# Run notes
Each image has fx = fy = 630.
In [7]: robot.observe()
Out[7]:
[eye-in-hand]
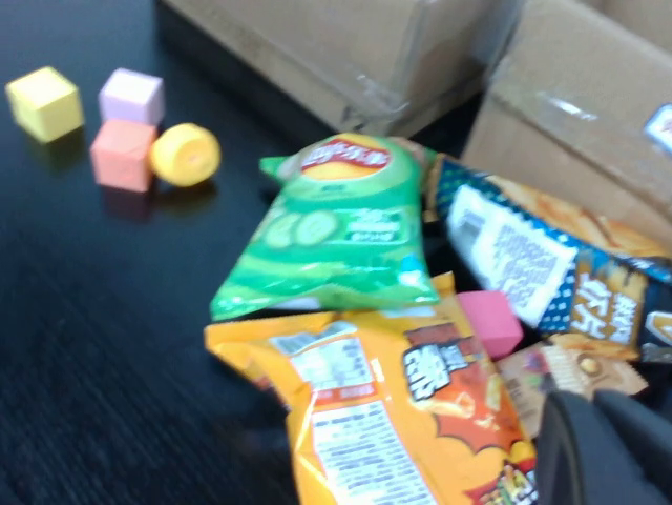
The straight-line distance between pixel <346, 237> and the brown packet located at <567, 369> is 181 mm.
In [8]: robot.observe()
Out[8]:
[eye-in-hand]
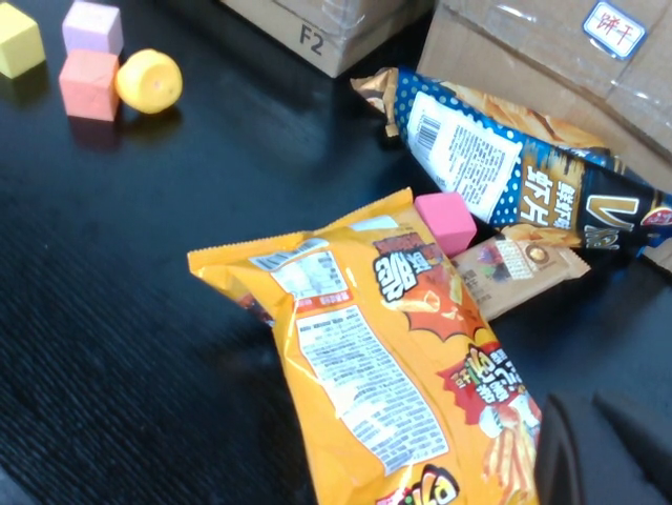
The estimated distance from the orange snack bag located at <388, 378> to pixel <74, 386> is 188 mm.
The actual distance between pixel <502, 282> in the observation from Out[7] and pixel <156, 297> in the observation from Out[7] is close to 239 mm.
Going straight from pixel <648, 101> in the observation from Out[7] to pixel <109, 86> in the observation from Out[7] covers 370 mm.
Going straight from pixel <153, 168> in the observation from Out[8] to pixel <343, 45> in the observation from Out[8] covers 187 mm.
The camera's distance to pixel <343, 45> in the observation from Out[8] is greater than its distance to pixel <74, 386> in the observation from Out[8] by 148 mm.
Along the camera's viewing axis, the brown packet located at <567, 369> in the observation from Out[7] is 438 mm out.
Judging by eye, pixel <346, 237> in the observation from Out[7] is 390 mm from the camera.
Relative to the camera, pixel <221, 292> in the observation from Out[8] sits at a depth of 425 mm.
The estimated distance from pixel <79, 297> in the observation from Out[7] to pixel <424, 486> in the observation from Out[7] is 250 mm.
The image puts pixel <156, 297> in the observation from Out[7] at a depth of 429 mm.
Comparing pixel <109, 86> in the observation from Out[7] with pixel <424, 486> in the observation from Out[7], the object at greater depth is pixel <109, 86> in the observation from Out[7].
